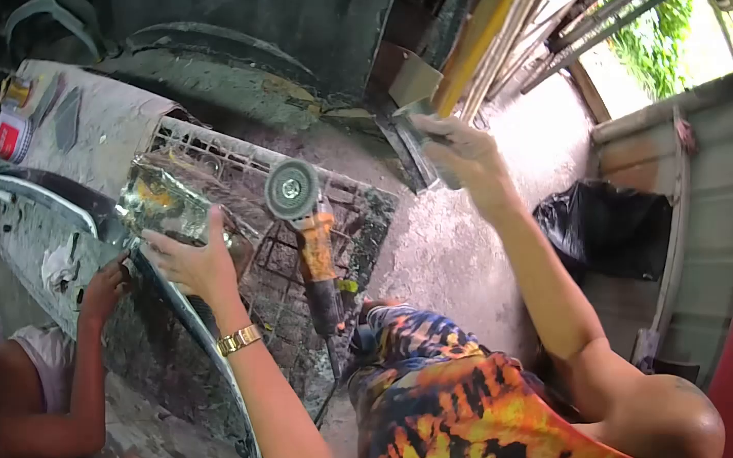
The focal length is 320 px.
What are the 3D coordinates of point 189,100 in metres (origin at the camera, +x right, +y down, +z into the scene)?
(-0.957, -0.680, 1.382)

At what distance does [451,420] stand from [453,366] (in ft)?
0.304

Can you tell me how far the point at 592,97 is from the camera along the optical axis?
152.6 cm

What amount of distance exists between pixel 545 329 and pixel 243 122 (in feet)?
4.943

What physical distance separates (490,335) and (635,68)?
243.6 centimetres

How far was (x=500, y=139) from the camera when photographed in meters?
1.556

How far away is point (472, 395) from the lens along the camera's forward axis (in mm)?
267

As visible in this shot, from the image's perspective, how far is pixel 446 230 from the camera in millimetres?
1460

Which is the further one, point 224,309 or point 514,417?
point 224,309

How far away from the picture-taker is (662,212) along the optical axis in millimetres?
911

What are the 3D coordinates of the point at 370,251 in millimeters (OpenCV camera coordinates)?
(7, 40, 551)

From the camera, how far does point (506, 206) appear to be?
310 mm

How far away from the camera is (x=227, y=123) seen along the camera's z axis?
1.395 m

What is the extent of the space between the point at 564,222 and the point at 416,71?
3.533ft

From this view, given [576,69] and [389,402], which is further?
[576,69]

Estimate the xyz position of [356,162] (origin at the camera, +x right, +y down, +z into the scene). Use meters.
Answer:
(-0.049, -0.317, 1.472)

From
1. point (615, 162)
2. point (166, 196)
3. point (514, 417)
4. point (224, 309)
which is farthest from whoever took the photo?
point (615, 162)

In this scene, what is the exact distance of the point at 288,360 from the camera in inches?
21.24

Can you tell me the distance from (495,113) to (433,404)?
1.619 meters

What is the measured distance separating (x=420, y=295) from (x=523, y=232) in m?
1.157

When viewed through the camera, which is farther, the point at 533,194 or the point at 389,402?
the point at 533,194

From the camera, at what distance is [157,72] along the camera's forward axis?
1.409 meters

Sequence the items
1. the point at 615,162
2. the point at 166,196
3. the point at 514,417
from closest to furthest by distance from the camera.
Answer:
1. the point at 514,417
2. the point at 166,196
3. the point at 615,162
